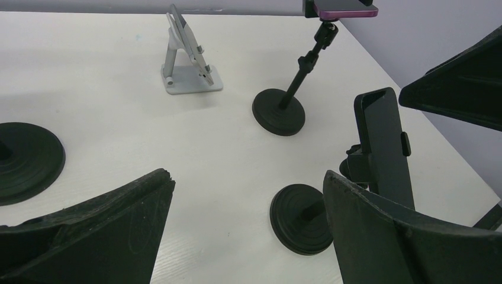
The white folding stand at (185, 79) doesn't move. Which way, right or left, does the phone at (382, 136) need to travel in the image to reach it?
left
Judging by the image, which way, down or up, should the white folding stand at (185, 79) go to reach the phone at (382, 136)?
down
